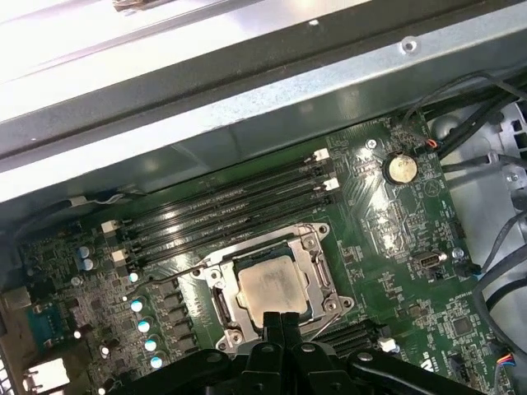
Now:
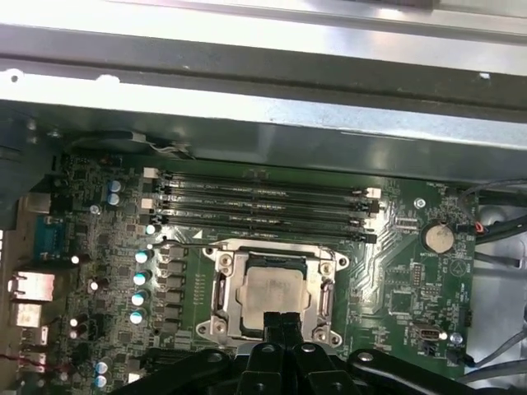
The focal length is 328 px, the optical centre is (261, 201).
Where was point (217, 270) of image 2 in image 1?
[211, 287]
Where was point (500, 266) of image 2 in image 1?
[472, 168]
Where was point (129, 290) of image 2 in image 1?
[140, 339]
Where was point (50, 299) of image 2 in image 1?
[68, 380]
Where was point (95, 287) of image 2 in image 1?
[106, 351]
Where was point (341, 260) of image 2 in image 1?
[321, 228]
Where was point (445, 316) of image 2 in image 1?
[439, 237]
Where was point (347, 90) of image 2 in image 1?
[192, 94]
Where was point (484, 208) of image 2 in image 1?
[435, 122]
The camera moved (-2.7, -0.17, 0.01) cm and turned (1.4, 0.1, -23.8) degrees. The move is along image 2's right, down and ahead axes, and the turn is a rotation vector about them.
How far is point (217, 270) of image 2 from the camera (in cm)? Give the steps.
Match in image 1: (211, 287)
Lens distortion: small
Without the rotation = (211, 287) rotated by (-1.4, -0.1, 23.8) degrees = (178, 268)
Parallax in x = 178 − 217 = -39 px
Pixels from centre = 178 − 261 = -83 px
Depth = (focal length × move right − pixels from centre × move ahead) ÷ parallax = (328 × (-2.7) − (-83) × 0.01) ÷ (-39) = (-885.6 − (-0.83)) ÷ (-39) = -884.77 ÷ (-39) = 22.7 cm
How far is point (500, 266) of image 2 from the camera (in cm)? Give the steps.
Match in image 1: (472, 168)
Lens distortion: small
Without the rotation = (472, 168) rotated by (-1.4, -0.1, 23.8) degrees = (465, 264)
Parallax in x = 465 − 500 = -35 px
Pixels from centre = 465 − 261 = 204 px
Depth = (focal length × move right − pixels from centre × move ahead) ÷ parallax = (328 × (-2.7) − 204 × 0.01) ÷ (-35) = (-885.6 − 2.04) ÷ (-35) = -887.64 ÷ (-35) = 25.4 cm
